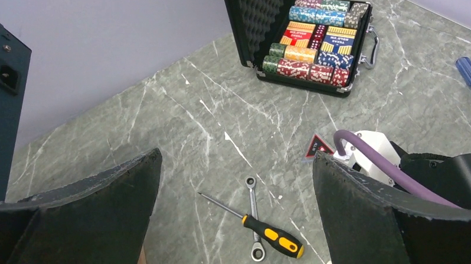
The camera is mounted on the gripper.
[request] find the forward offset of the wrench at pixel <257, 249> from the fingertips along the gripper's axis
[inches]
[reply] 0.7
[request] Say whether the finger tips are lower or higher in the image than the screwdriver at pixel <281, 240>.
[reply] higher
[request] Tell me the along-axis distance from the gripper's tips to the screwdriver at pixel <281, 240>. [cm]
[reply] 2.4
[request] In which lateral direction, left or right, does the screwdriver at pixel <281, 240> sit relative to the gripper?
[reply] right
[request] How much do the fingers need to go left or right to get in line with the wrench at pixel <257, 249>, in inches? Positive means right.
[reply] +0.9
